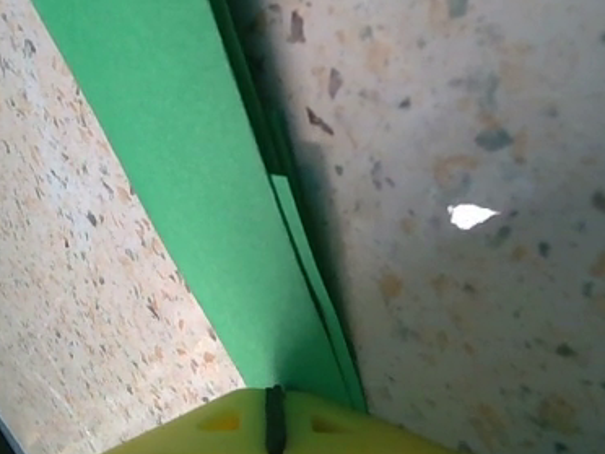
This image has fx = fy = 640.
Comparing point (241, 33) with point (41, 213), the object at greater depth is point (41, 213).
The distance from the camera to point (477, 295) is 62 millimeters.
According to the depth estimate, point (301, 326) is 84 millimeters from the camera.
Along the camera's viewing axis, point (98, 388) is 175 millimeters out.
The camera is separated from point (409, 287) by 68 millimeters.
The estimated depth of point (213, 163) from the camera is 84 millimeters.
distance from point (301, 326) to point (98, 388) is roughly 111 millimeters
